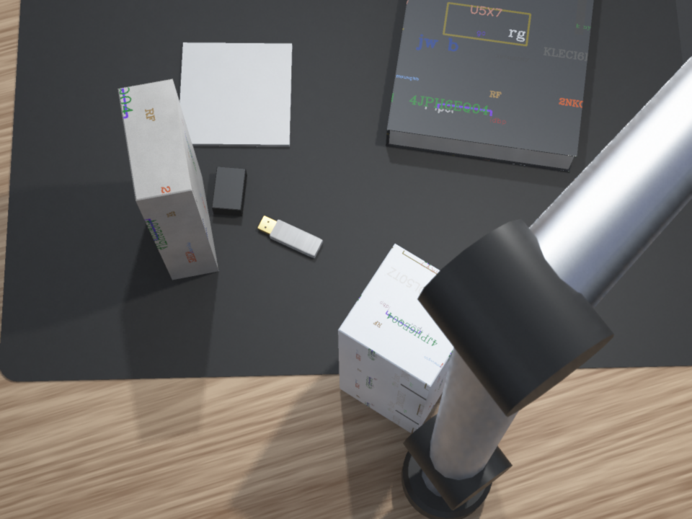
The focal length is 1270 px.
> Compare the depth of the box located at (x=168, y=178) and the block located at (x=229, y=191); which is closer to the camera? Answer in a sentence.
Between the box located at (x=168, y=178) and the block located at (x=229, y=191), the one closer to the camera is the box.
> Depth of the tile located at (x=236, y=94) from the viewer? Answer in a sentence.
Along the camera's viewing axis, the tile located at (x=236, y=94) is 1.078 meters out.
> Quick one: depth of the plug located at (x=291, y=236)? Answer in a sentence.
The distance from the camera to the plug located at (x=291, y=236) is 1.037 meters.
